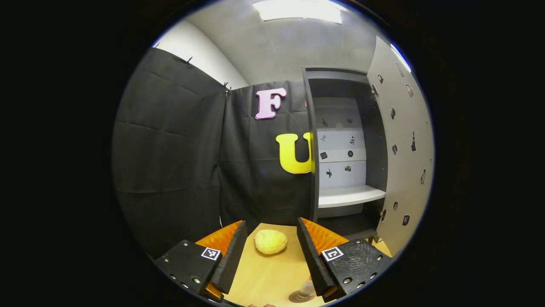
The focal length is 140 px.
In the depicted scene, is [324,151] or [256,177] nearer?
[324,151]

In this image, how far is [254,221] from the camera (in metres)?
1.01

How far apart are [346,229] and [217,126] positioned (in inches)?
52.25

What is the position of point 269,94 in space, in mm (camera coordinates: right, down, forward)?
(-15, -629, 1105)

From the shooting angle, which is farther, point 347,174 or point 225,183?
point 225,183

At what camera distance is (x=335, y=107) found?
720 millimetres

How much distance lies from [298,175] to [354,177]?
15.58 inches

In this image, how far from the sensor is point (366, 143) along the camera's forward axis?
64.9 centimetres

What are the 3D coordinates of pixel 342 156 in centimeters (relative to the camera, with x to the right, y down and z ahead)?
(40.8, 0.3, 69.6)

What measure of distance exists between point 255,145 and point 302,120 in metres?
0.43

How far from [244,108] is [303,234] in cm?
122.3

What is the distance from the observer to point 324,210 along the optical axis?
71.9 centimetres

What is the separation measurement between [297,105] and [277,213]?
0.97 m

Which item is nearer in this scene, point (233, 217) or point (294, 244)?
point (294, 244)

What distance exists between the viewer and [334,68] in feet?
1.43

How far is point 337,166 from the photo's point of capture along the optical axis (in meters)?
0.70

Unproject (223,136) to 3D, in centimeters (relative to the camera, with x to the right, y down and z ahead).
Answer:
(-42.6, -19.6, 116.3)

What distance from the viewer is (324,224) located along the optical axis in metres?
0.62

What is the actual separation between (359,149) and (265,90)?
3.174 feet

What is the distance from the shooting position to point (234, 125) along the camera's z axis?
1139mm

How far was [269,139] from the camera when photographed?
3.394ft
